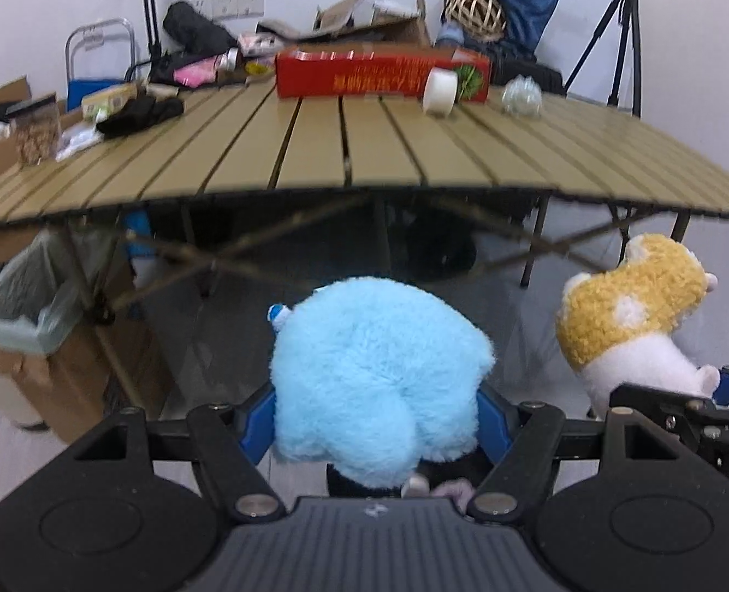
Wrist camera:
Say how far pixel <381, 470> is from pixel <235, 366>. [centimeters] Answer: 75.0
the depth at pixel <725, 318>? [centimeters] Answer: 90.0
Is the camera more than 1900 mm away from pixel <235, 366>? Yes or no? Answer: No
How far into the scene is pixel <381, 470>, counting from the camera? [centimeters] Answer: 12.2
